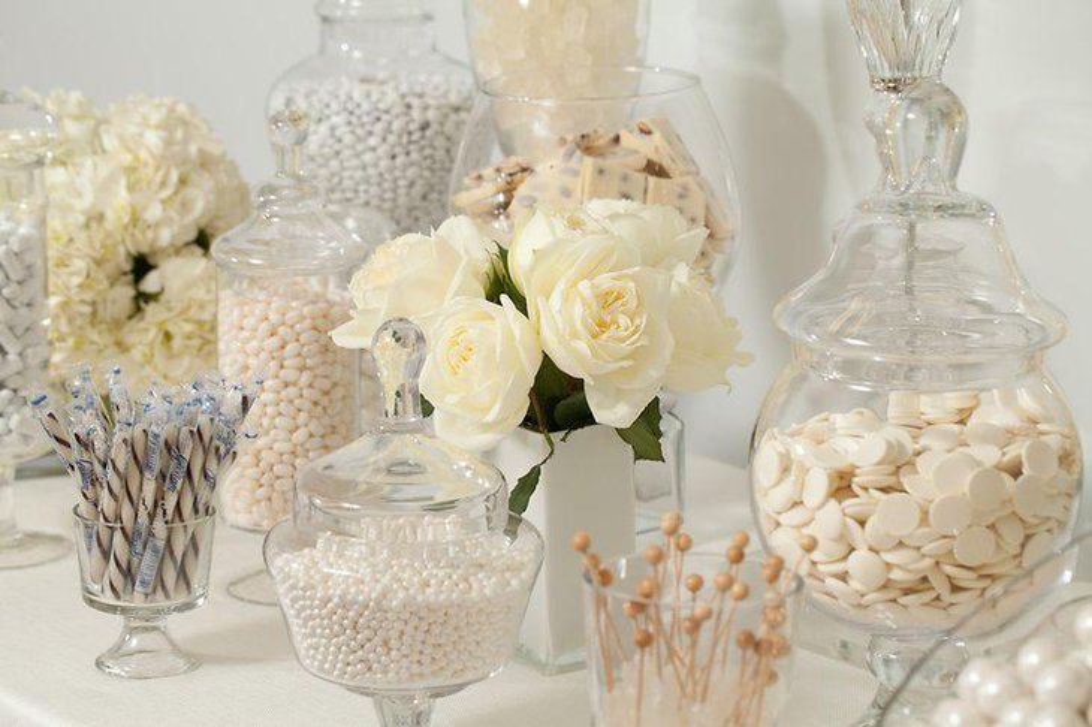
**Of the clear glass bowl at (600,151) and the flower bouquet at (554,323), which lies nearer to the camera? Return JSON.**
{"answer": "flower bouquet"}

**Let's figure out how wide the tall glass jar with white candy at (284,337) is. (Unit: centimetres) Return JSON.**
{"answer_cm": 9.2}

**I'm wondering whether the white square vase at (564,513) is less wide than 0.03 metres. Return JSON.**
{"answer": false}

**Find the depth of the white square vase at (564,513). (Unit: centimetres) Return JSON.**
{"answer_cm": 158.8}

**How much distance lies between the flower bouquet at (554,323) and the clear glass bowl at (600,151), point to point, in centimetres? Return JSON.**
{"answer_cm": 29.6}

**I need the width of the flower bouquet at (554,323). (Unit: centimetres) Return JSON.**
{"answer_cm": 22.8}

